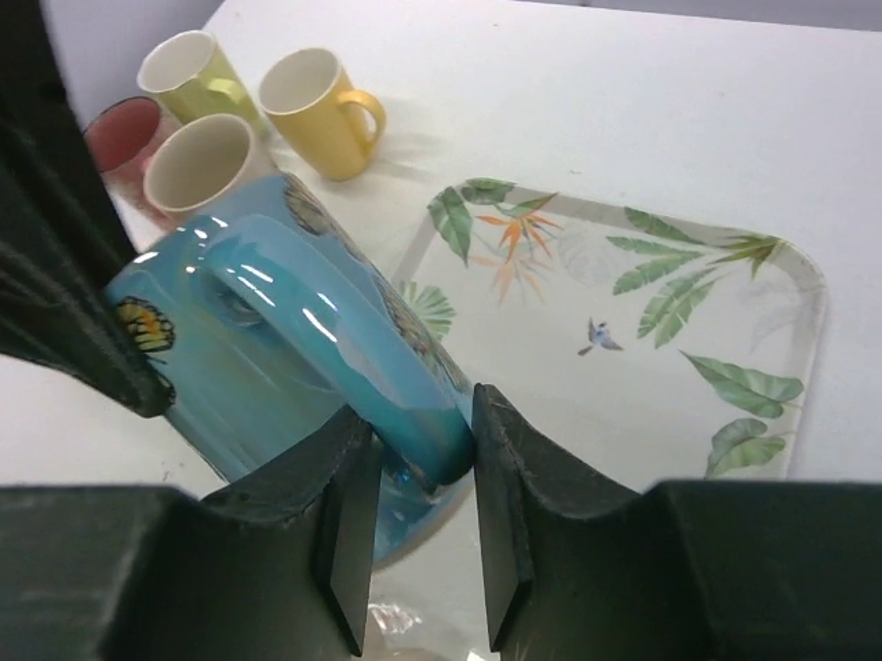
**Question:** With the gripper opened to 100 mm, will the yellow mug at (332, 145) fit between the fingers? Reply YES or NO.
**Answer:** YES

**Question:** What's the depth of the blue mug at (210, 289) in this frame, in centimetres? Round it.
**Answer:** 14 cm

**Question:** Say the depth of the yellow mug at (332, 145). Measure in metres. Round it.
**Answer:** 0.49 m

